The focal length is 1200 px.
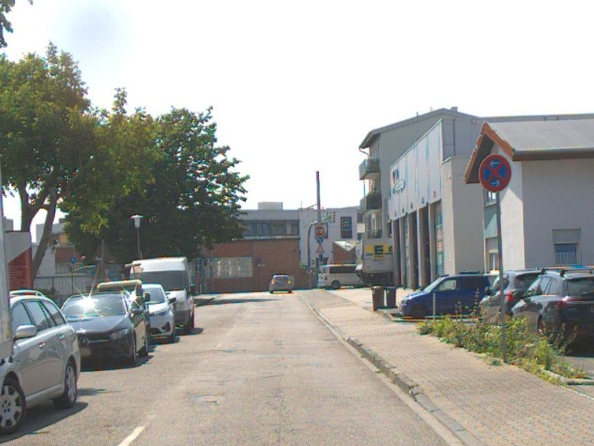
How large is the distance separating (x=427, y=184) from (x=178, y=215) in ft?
60.9

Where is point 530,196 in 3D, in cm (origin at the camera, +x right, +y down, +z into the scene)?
(827, -89, 4250)

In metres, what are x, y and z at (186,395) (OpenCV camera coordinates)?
(-1.52, 2.26, 16.42)

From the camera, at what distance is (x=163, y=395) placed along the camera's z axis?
53.7ft

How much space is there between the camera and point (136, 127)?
45.2 metres

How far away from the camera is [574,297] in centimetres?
2174

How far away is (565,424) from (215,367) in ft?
34.7

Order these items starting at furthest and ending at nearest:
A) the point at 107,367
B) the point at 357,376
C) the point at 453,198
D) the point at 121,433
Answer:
the point at 453,198 > the point at 107,367 > the point at 357,376 > the point at 121,433

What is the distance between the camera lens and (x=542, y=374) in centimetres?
1675

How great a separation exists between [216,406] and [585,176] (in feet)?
99.5

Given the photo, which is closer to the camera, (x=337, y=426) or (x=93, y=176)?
(x=337, y=426)

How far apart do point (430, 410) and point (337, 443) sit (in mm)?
2980

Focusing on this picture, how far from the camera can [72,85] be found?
4520 centimetres

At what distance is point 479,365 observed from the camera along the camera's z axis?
1846cm

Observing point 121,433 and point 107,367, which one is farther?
point 107,367

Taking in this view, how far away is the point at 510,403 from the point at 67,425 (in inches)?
203

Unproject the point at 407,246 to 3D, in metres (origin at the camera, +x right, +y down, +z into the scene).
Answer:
(7.28, 1.52, 79.42)

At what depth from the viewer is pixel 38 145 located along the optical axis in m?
43.4

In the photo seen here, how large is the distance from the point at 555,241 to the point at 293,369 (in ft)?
104

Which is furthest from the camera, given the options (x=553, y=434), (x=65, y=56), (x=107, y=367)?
(x=65, y=56)

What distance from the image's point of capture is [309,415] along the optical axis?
13.8m

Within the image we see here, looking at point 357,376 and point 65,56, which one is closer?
point 357,376

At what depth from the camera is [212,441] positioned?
37.9 feet
